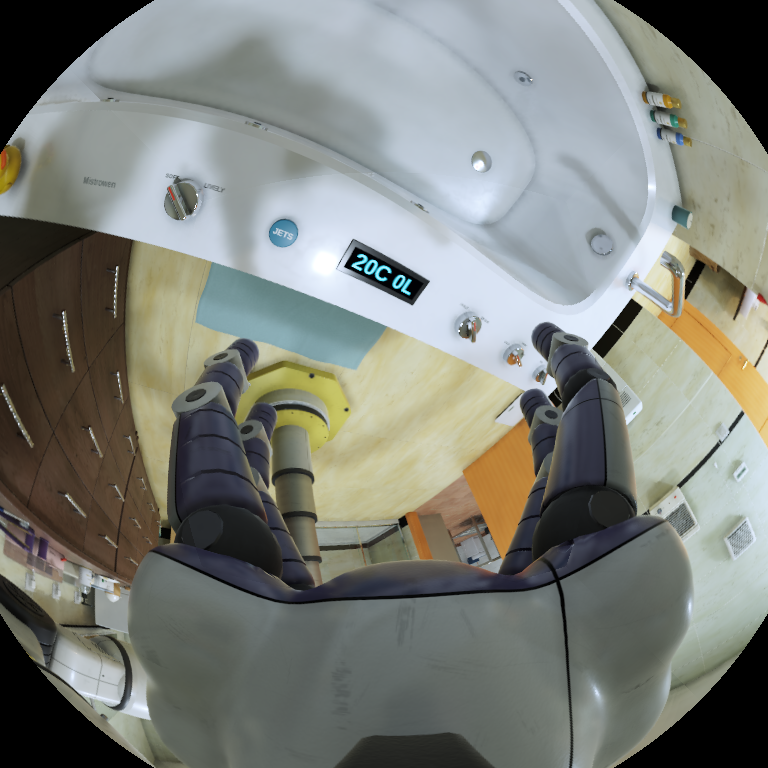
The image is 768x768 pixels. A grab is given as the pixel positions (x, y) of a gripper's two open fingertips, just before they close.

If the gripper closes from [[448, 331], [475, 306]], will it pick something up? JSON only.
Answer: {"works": false, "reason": "slips"}

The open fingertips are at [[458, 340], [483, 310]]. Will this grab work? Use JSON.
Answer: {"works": true}

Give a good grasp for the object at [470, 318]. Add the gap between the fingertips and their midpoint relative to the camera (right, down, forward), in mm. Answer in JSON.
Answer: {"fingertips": [[453, 337], [481, 311]], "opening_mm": 66, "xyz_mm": [136, -97, 419]}

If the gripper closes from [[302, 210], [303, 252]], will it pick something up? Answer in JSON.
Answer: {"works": false, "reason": "slips"}

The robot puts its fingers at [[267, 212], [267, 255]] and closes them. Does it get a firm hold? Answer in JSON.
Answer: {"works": false, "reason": "slips"}

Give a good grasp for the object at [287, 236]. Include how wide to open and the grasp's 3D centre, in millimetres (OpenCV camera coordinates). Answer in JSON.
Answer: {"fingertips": [[261, 226], [307, 239]], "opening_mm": 57, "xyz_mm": [-114, -172, 259]}

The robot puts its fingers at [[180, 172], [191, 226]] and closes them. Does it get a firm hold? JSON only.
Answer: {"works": true}

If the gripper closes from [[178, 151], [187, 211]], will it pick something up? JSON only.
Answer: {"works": false, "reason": "finger_hits_object"}

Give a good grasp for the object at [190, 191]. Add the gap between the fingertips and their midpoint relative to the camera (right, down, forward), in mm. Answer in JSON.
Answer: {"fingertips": [[181, 169], [192, 229]], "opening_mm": 75, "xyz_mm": [-214, -200, 187]}

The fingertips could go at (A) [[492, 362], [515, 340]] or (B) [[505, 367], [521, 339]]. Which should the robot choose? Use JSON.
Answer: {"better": "B", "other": "slips"}

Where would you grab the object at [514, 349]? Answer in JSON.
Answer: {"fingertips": [[502, 364], [524, 343]]}

